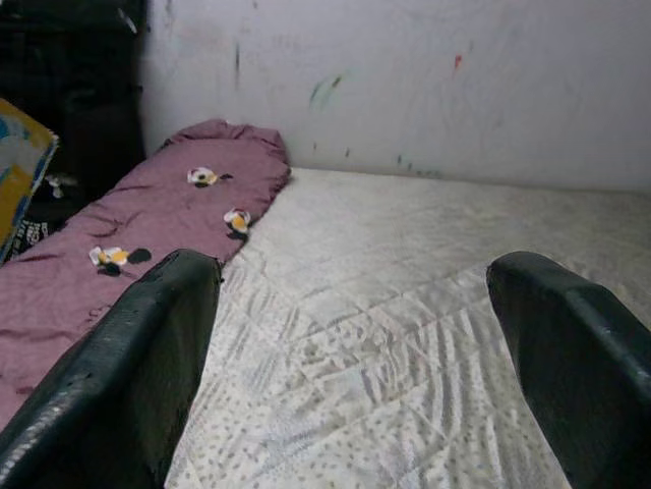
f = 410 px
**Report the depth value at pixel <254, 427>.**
about 0.579 metres

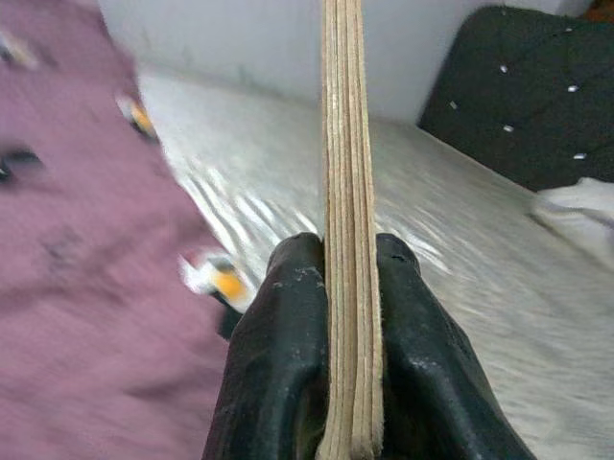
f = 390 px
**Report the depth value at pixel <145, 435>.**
about 0.237 metres

